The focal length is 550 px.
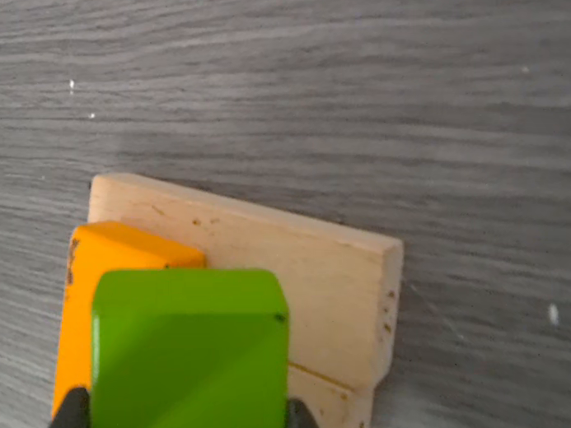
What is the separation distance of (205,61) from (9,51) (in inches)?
3.08

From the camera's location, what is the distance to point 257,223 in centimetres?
11.3

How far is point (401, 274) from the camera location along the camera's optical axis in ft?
0.377

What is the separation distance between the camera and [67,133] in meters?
0.154

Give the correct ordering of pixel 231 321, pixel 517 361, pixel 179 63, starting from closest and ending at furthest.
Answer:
pixel 231 321 < pixel 517 361 < pixel 179 63

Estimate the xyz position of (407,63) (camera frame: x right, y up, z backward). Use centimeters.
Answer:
(2.3, 2.8, -11.1)

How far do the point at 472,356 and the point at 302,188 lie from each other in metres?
0.043

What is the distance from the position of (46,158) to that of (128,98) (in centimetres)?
3.7

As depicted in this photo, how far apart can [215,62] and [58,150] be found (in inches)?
2.34

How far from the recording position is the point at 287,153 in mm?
124

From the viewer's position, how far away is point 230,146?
0.130m

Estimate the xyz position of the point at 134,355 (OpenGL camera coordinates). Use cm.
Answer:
(-2.2, -1.8, -8.2)

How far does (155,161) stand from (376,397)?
0.071 meters

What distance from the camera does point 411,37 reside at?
11.0 centimetres

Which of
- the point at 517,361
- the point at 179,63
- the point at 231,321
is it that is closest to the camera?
the point at 231,321

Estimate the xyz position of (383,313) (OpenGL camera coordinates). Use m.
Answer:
(0.016, -0.016, -0.108)

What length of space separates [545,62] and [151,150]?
90 mm

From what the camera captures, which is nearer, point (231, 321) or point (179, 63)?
point (231, 321)

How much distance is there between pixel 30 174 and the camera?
163 mm

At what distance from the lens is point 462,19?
10.6cm

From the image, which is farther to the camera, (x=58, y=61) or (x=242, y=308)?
(x=58, y=61)

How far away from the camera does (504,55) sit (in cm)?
10.4
